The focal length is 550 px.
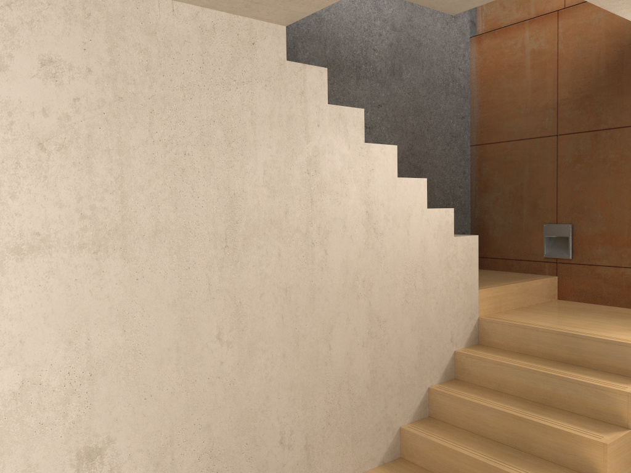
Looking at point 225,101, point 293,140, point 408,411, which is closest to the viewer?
point 225,101

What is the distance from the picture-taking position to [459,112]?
467cm

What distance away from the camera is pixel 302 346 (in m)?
2.72

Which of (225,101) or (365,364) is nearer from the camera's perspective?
(225,101)

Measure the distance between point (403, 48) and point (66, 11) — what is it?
281cm

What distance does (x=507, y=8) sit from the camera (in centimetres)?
454

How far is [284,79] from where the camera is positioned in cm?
261

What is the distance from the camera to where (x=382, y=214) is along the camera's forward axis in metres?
3.03

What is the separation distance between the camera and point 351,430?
2.93 meters

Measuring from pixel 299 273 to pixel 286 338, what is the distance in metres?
0.32

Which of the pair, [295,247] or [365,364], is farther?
[365,364]

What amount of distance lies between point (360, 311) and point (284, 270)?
55cm

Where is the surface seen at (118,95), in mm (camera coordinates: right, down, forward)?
(-770, -551, 2131)

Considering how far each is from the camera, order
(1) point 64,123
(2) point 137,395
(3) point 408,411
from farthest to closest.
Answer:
(3) point 408,411 > (2) point 137,395 > (1) point 64,123

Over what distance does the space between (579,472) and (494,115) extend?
2921 millimetres

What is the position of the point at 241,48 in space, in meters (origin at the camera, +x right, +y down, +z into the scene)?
(-0.33, -0.85, 2.46)

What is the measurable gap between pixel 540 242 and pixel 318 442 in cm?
252

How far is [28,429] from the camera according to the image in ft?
6.47

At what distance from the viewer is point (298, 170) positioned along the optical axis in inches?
105

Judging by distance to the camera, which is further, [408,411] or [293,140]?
[408,411]

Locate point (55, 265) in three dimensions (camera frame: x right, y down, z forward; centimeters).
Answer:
(-96, 11, 201)

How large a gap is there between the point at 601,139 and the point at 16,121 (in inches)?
145

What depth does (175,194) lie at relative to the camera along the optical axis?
7.50ft
